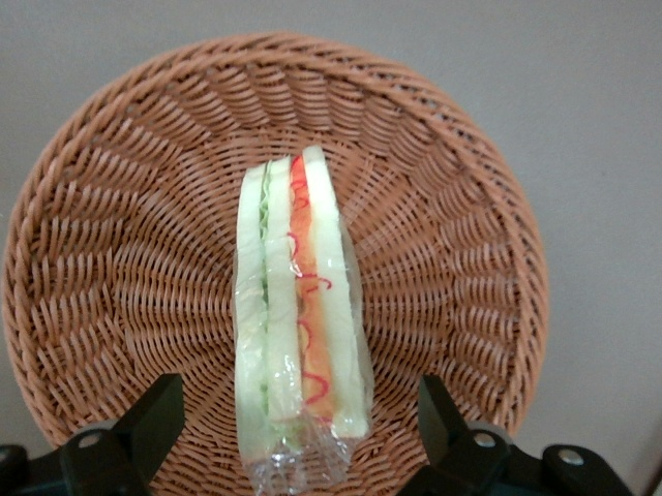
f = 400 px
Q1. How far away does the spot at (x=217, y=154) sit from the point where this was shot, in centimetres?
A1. 24.4 centimetres

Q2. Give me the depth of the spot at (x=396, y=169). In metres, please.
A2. 0.241 metres

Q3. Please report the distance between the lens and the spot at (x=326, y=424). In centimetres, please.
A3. 14.0 centimetres

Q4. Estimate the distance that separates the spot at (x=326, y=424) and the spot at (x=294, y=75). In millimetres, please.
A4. 163 millimetres

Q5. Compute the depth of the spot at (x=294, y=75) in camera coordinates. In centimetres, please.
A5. 20.3 centimetres

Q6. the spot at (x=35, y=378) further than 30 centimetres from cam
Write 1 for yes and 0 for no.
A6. 0

